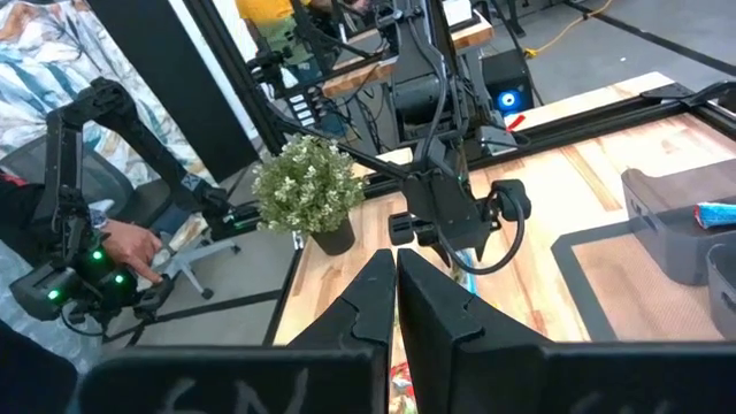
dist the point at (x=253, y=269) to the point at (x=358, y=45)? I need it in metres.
1.43 metres
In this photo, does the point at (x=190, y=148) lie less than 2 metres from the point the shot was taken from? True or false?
false
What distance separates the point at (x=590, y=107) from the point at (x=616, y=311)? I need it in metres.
0.50 metres
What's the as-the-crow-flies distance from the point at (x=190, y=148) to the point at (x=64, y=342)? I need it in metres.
1.83 metres
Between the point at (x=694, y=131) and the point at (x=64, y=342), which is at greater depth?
the point at (x=64, y=342)
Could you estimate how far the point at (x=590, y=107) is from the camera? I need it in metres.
0.76 metres
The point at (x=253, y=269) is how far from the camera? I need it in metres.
2.30 metres
